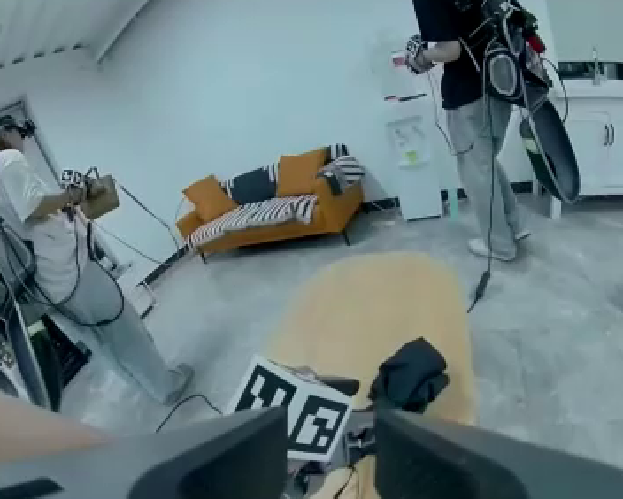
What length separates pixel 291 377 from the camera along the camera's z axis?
19.4 cm

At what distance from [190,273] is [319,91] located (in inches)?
79.74

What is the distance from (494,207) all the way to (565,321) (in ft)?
1.87

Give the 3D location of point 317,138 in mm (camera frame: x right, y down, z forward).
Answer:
(40, -869, 2061)

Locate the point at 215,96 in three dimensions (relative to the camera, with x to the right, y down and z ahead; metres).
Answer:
(-0.841, -1.335, 2.169)

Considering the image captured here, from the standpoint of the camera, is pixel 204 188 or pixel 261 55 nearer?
pixel 261 55

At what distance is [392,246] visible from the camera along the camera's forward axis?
163.1 cm

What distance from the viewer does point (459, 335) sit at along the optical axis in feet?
1.52

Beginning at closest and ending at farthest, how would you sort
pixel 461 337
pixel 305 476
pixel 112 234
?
pixel 305 476 → pixel 461 337 → pixel 112 234

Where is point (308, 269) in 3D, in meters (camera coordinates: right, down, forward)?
(-0.019, 0.133, 1.763)

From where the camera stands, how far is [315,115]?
1.97 m

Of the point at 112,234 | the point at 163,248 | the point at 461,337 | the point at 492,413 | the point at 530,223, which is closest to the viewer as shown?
the point at 461,337

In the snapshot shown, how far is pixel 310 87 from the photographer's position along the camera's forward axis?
6.145 ft

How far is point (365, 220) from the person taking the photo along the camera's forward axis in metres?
2.10

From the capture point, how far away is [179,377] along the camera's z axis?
1.21m

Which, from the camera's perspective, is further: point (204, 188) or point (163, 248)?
point (163, 248)

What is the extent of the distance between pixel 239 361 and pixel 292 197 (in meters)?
1.26

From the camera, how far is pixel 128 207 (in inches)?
106.11

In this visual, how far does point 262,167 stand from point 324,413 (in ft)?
7.74

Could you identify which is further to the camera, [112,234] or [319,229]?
[112,234]

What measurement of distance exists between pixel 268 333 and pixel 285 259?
2.538ft

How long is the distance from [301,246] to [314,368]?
63.03 inches

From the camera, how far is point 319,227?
1.78 meters
